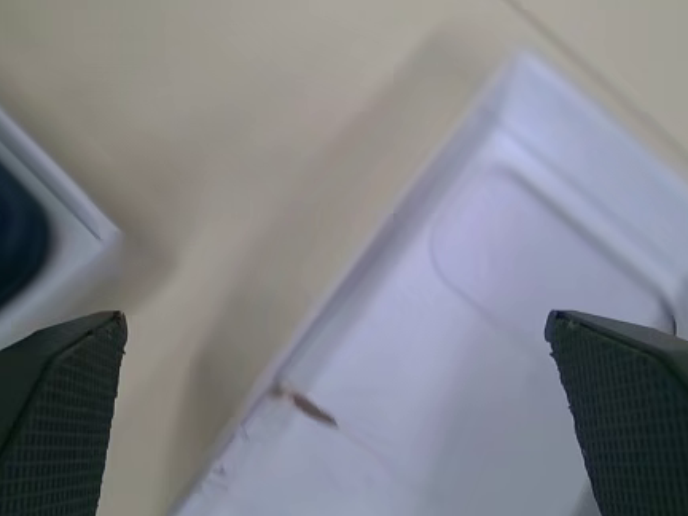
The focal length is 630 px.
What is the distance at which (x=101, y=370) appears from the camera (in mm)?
84

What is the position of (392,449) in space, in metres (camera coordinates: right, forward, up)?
(0.011, 0.143, -0.044)

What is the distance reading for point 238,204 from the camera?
0.15m

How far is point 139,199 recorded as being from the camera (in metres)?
0.14

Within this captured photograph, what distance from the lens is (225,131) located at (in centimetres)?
15.2

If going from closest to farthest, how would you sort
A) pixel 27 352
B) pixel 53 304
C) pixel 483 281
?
pixel 27 352 < pixel 53 304 < pixel 483 281

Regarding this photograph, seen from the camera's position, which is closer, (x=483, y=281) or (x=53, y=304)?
(x=53, y=304)

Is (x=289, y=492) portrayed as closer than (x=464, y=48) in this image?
Yes

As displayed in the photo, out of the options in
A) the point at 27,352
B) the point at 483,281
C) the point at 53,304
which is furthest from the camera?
the point at 483,281

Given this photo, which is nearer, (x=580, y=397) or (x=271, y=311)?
(x=580, y=397)

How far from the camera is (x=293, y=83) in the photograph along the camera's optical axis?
164 millimetres

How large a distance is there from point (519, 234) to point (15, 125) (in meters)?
0.13

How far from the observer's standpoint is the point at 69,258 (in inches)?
4.75

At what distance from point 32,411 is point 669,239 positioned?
175 millimetres

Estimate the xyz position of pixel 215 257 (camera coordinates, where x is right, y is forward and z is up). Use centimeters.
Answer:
(-2.9, 14.0, 0.0)

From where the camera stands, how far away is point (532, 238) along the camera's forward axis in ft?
0.59

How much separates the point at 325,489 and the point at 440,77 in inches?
4.62

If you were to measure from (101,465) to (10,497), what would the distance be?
2.5 centimetres

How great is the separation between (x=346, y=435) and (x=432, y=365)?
0.03m

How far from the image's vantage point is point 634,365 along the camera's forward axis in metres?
0.08

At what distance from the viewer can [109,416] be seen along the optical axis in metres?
0.09

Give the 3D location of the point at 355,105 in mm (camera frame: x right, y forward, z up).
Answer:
(3, 170, 40)

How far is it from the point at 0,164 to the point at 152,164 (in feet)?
0.10
